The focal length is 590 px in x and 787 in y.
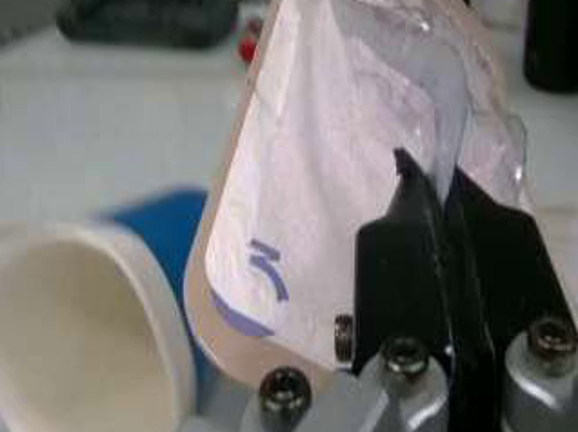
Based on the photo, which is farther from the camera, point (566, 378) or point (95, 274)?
point (95, 274)

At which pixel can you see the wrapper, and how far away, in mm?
[340,109], 164 mm

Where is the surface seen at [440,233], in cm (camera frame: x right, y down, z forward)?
(3.1, 0.3, 11.9)

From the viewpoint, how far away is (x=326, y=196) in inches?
6.24

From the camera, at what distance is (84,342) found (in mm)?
284

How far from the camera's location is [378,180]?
6.10 inches

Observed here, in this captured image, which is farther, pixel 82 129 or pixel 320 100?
pixel 82 129

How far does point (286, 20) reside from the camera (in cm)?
17.9

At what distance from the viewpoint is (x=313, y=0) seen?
177mm

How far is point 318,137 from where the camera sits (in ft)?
0.536

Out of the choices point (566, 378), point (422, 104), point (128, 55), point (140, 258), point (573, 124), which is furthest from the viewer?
point (128, 55)

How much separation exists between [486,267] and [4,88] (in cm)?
64.4

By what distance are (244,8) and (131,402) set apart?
1.976 feet

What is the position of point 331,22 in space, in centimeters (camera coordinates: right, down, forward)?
(1.3, -4.3, 17.2)

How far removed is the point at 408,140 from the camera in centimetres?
15.3

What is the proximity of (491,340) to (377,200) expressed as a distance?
6.4cm

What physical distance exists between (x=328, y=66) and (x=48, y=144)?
1.428 ft

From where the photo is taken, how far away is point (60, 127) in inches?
22.42
